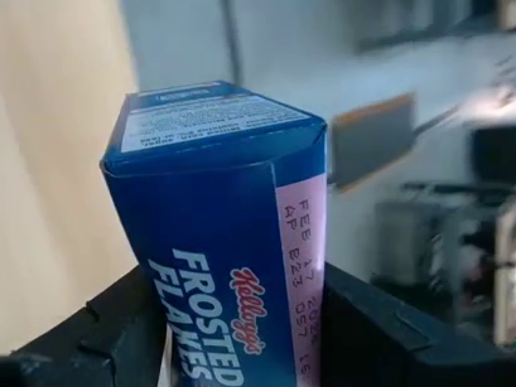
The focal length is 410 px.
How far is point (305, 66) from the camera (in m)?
2.32
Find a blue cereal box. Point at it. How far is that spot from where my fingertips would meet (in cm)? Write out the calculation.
Where the fingertips would meet: at (238, 269), depth ≈ 10.9 cm
Blue cereal box: at (213, 160), depth ≈ 6.7 cm
Ahead = object depth − fingertip depth = 6.7 − 10.9 = -4.2 cm
Right of the fingertips ≈ -0.8 cm
Down from the fingertips ≈ -2.5 cm
Straight-line distance = √(ahead² + right² + down²) = √((-4.2)² + (-0.8)² + (-2.5)²) = 5.0 cm
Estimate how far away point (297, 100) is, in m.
2.29
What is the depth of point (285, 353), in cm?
8.3
